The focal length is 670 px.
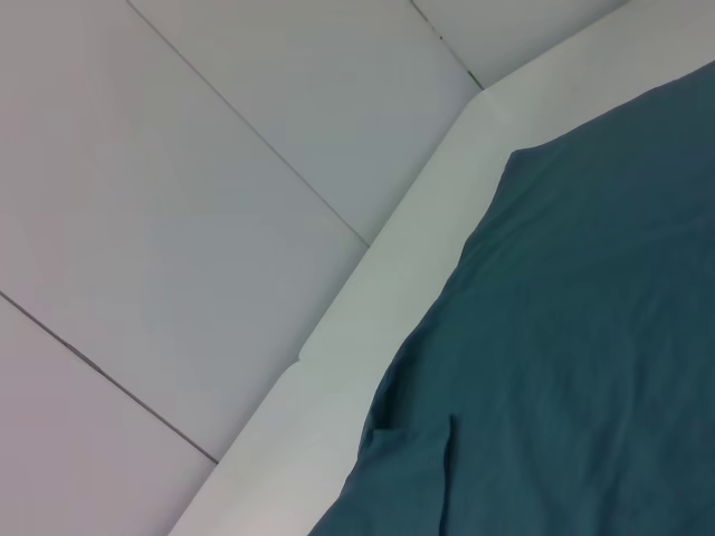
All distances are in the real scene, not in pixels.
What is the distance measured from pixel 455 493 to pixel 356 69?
0.761 metres

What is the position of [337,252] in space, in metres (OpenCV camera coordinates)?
(-0.038, -0.027, 0.998)

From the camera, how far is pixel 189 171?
34.99 inches

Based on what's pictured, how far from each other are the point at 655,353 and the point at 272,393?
558 millimetres

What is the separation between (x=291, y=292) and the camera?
945mm

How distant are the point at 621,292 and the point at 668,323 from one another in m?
0.061

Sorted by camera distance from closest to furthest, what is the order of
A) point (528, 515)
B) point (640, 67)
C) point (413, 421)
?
point (528, 515)
point (413, 421)
point (640, 67)

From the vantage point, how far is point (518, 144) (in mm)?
848

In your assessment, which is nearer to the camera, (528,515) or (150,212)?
(528,515)

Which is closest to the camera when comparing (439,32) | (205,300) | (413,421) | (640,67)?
(413,421)

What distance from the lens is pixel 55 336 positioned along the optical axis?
0.774 meters

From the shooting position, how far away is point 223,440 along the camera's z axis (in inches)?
33.91

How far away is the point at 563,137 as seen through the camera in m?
0.744

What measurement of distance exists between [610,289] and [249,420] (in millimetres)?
526

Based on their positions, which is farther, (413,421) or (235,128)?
(235,128)

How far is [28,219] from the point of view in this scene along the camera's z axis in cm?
77.5

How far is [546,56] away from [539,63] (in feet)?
0.047

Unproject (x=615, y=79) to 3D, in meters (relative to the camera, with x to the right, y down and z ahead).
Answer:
(0.282, -0.215, 0.768)

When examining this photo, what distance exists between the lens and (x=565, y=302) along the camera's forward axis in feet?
1.692

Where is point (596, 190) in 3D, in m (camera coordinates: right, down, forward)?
(0.207, -0.072, 0.608)

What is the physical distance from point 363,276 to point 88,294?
0.349 meters

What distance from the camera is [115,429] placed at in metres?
0.794
